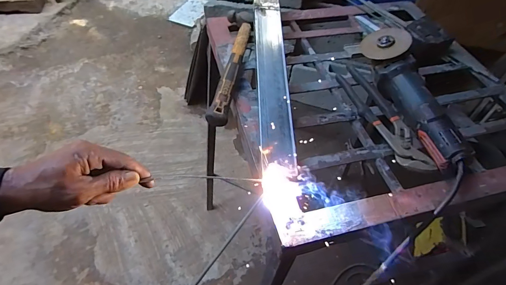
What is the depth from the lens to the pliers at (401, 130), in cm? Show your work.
Edges: (346, 65), (429, 171)
True size across the line of sight ≈ 22.5 cm
Size in the image = √((429 − 346)² + (171 − 65)²) = 135 px
Focal length ≈ 310 px
Distance = focal length × true size ÷ size in the image = 310 × 22.5 ÷ 135 = 51.7 cm
